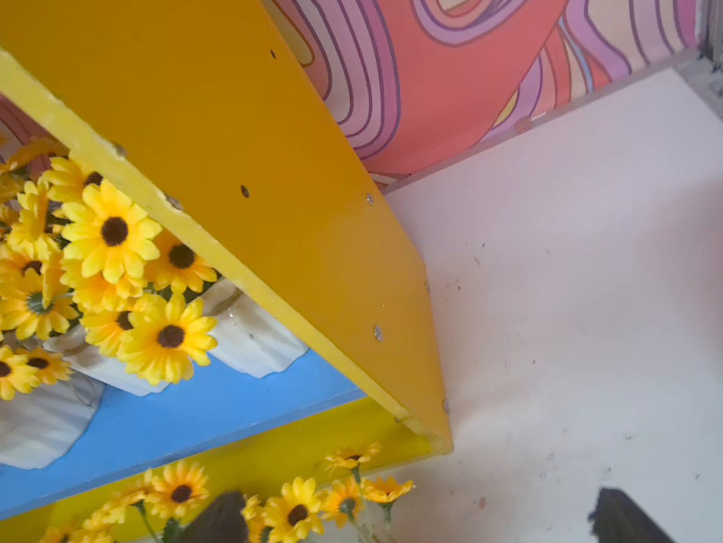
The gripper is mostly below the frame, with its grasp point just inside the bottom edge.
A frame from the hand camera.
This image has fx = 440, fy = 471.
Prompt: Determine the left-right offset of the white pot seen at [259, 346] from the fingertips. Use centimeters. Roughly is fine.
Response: 11cm to the left

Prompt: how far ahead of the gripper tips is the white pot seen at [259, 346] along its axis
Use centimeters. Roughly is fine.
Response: about 17cm

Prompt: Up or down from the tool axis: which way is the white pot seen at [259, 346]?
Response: down

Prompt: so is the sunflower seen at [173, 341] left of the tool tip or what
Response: yep

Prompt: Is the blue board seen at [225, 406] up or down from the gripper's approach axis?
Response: down

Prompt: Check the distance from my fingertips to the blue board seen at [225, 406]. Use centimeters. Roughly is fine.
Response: about 27cm

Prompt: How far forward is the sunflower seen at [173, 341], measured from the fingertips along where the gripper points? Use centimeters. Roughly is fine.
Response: about 10cm

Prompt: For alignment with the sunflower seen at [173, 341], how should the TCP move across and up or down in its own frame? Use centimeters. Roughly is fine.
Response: 12cm to the left, 3cm down

